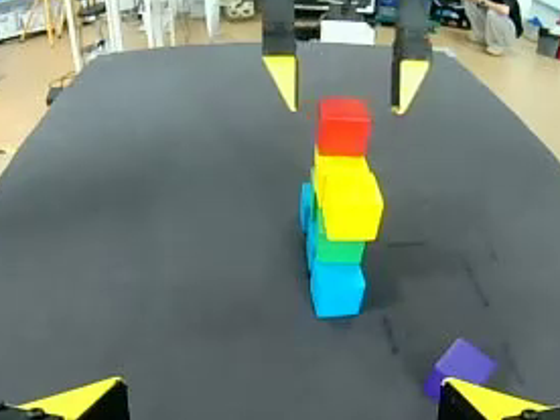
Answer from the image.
In camera coordinates, the yellow cube located at (352, 203) has a depth of 10 inches.
